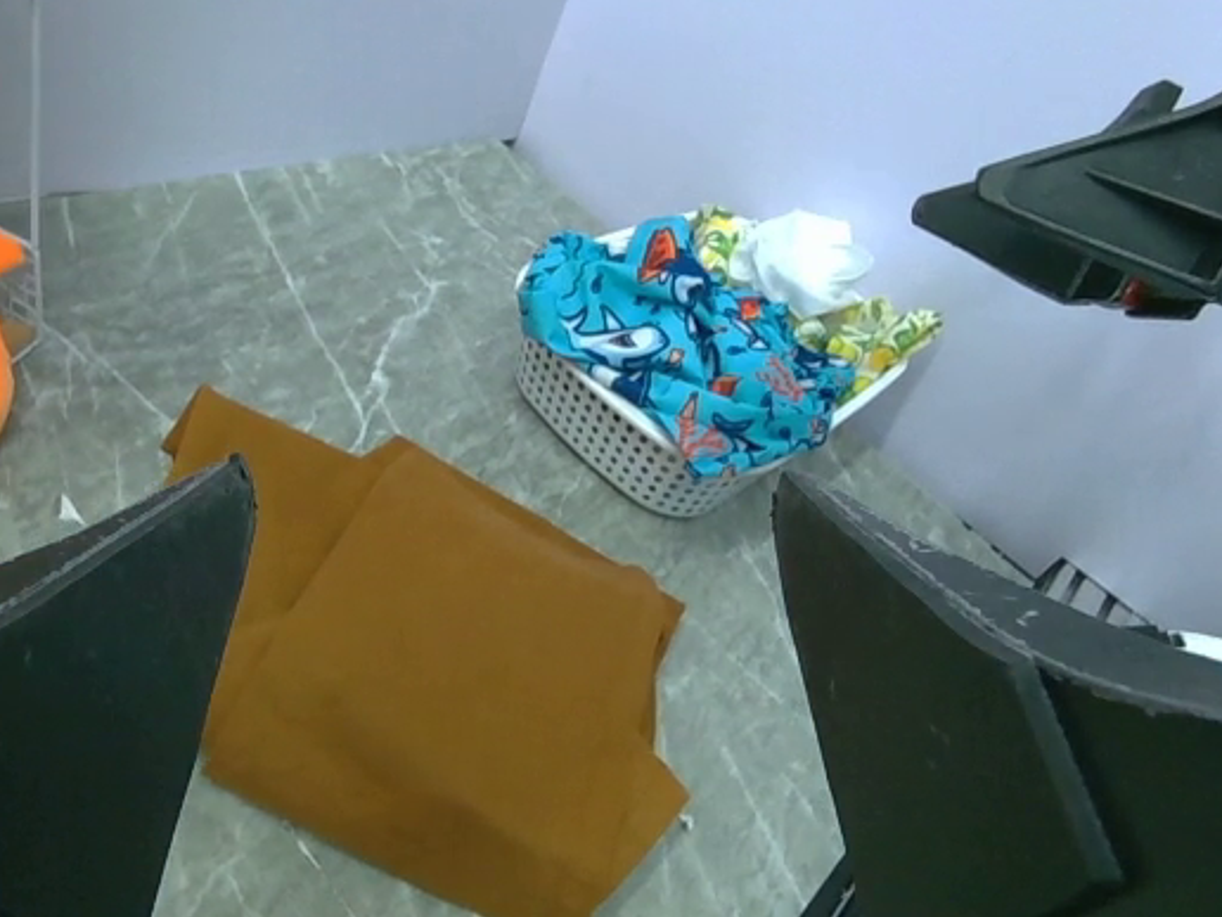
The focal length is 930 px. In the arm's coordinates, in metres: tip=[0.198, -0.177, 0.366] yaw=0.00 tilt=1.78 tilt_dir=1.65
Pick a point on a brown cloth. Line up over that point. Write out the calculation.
Brown cloth: pixel (439, 681)
Where the gripper would land: below the image
Error right in the image: about 0.048 m
Error up in the image: about 0.158 m
Image right, in the arm's axes = (cos(yaw), sin(yaw)) = (cos(0.00), sin(0.00)) = (1.000, 0.000)
Image up, in the arm's axes = (-sin(yaw), cos(yaw)) = (0.000, 1.000)
Move = error right * image right + error up * image up = 0.048 * (1.000, 0.000) + 0.158 * (0.000, 1.000) = (0.048, 0.158) m
New position = tip + move = (0.198, -0.177) + (0.048, 0.158) = (0.246, -0.019) m
Length of the move = sqrt(0.048^2 + 0.158^2) = 0.165 m
Already lined up (within 0.02 m)? 0.165 >= 0.02, so no
